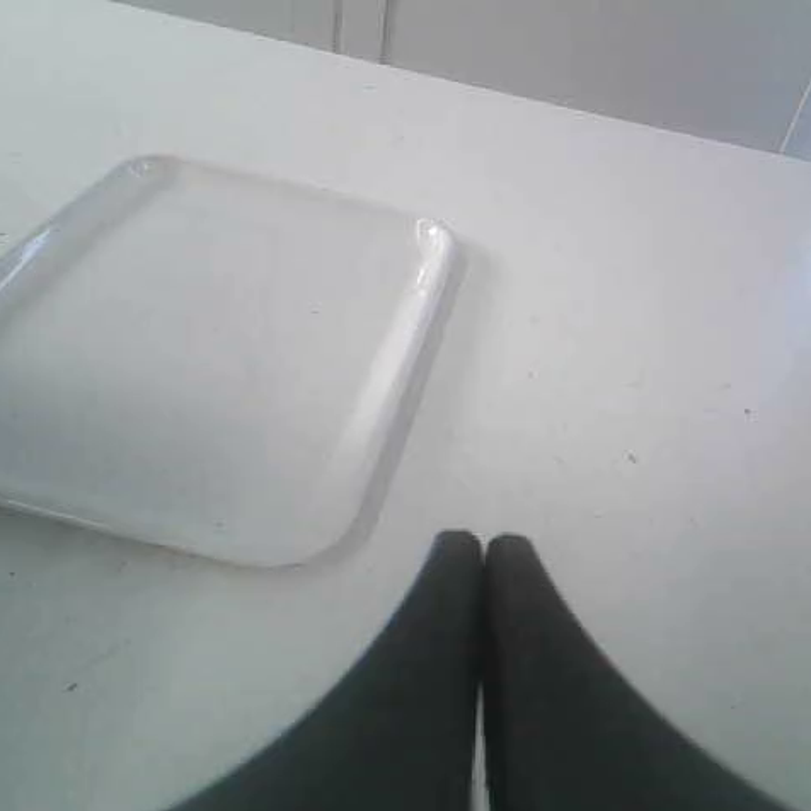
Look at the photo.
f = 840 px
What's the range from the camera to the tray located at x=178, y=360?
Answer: 37.1 cm
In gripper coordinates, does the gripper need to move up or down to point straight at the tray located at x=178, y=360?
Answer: down
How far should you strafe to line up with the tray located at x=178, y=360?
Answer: 13.1 cm to the left
